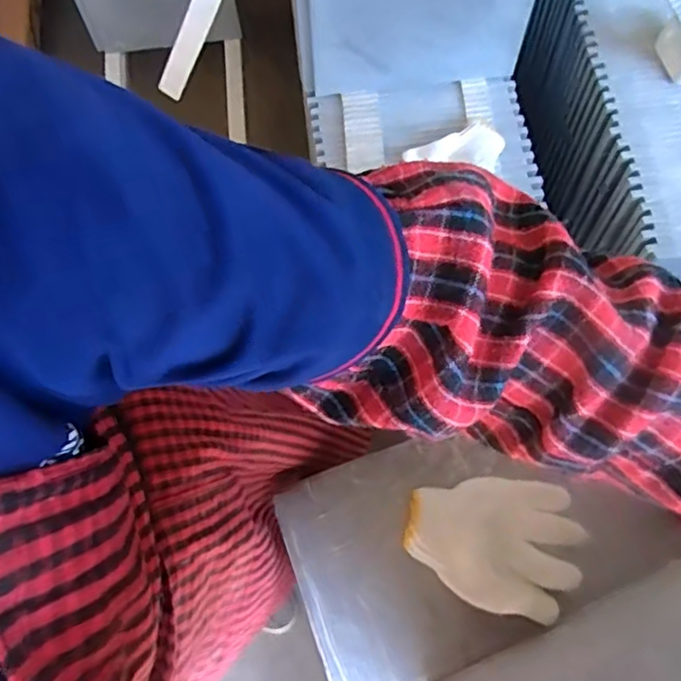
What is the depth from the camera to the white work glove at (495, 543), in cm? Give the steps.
Opposite edges: (403, 538), (587, 538)
Physical size across the view ≈ 17.5 cm
Size in the image = 587 - 403 = 184 px
Focal length ≈ 630 px
Distance = focal length × physical size / size in the image = 630 × 17.5 / 184 = 59.9 cm
